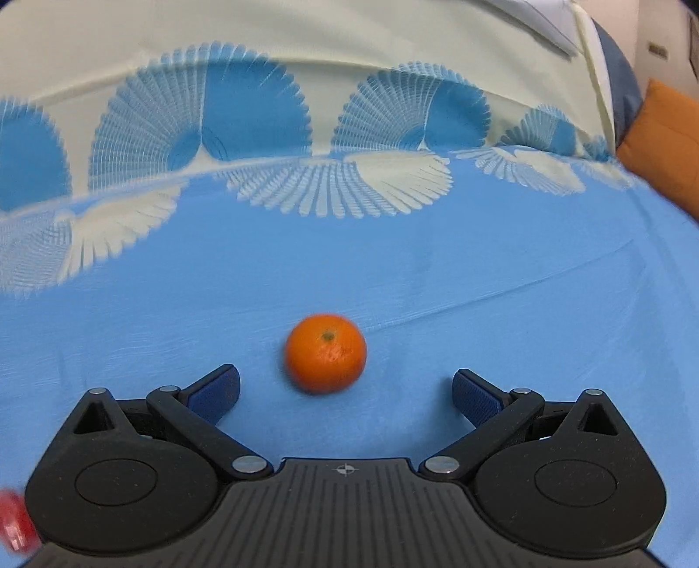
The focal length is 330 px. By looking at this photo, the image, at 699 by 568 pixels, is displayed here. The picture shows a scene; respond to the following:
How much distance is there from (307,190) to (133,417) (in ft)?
0.846

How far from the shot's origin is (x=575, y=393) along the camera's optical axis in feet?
0.469

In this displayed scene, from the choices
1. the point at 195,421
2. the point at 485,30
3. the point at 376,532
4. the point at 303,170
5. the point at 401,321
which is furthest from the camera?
the point at 485,30

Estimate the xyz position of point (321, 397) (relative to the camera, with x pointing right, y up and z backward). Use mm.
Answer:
(-12, -47, -141)

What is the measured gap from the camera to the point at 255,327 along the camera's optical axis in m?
0.170

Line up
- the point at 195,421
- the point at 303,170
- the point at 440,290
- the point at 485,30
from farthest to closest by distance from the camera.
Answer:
the point at 485,30 → the point at 303,170 → the point at 440,290 → the point at 195,421

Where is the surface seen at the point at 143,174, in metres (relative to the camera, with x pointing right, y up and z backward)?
(-0.233, 0.135, -0.301)

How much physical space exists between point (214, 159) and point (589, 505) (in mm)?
403

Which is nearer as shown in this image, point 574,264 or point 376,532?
point 376,532

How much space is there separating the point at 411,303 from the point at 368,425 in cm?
8.3

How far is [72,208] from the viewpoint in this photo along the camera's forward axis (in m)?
0.263

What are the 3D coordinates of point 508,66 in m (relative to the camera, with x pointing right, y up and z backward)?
(0.270, 0.381, -0.401)

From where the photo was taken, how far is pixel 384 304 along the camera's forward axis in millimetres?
188

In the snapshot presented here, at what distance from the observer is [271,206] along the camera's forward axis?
0.270m

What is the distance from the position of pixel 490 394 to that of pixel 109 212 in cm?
35.2

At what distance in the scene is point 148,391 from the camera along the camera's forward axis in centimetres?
13.3

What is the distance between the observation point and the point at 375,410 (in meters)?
0.138

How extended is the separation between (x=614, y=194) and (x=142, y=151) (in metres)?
0.710

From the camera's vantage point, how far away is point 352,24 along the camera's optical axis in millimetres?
303

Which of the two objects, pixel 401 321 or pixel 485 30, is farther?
pixel 485 30

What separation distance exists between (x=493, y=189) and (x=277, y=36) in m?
0.307

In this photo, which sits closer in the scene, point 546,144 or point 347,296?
point 347,296

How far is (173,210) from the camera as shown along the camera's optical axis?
26.2 centimetres
